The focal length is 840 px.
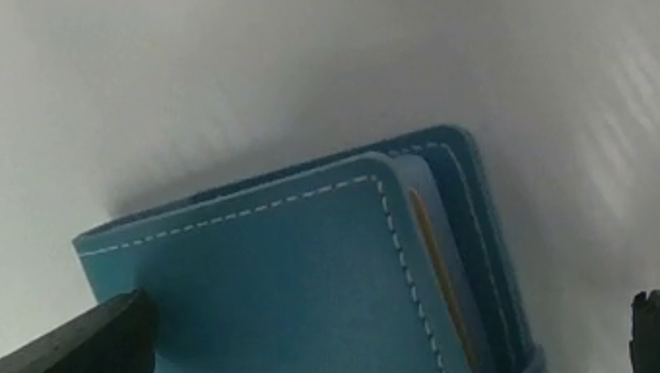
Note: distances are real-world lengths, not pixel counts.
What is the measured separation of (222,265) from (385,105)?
42 millimetres

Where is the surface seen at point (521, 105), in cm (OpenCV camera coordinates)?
(3.5, -1.5, 15.1)

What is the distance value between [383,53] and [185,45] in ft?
0.124

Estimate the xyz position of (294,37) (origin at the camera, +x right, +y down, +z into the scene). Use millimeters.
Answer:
(-6, -27, 157)

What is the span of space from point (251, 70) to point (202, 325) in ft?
0.159

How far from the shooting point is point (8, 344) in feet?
0.611

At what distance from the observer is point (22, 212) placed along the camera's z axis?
0.178 m

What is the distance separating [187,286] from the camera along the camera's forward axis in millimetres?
145

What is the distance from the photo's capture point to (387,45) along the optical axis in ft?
0.503

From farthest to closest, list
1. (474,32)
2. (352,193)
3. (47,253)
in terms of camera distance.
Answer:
(47,253) → (474,32) → (352,193)

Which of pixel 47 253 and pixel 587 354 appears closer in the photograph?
pixel 587 354

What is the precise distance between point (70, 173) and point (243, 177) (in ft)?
0.119

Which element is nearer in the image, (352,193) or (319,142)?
(352,193)

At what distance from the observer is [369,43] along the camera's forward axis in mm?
154

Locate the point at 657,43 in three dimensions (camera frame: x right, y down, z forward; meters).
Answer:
(0.057, -0.025, 0.143)

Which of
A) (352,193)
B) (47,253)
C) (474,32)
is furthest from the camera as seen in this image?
(47,253)

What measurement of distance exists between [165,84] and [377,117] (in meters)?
0.041

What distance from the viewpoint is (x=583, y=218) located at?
6.01 inches

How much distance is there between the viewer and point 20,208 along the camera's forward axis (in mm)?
178

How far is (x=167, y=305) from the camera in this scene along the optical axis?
14.8cm

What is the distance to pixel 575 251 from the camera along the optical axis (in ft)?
0.507

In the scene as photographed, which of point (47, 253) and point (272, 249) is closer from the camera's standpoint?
point (272, 249)
